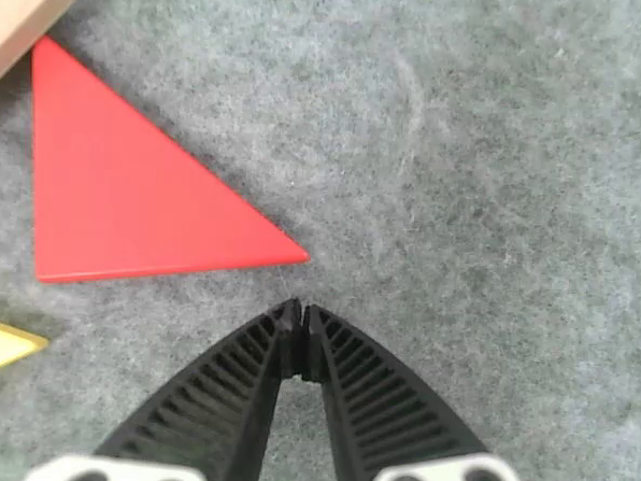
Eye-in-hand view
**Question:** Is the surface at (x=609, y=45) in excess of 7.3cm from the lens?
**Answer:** Yes.

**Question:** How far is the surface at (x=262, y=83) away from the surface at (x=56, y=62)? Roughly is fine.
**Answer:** 5cm.

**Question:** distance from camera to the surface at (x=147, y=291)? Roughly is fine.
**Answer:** 13cm.

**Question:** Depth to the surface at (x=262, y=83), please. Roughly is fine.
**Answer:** 14cm.

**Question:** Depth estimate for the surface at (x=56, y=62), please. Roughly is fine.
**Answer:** 13cm.

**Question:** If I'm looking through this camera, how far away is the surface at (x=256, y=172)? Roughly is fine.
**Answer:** 14cm.

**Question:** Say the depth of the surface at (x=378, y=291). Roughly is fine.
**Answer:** 14cm.

